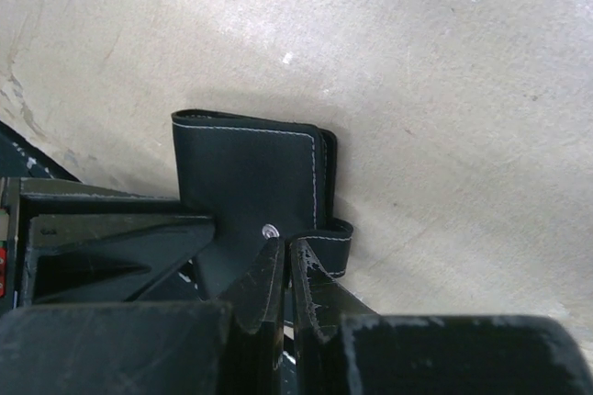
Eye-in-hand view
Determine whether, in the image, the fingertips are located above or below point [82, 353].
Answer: Above.
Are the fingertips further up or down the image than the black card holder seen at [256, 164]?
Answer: Down.
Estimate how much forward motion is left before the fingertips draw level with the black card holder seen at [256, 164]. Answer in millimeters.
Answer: Approximately 40 millimeters.
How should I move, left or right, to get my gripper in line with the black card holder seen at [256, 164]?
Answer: Left.
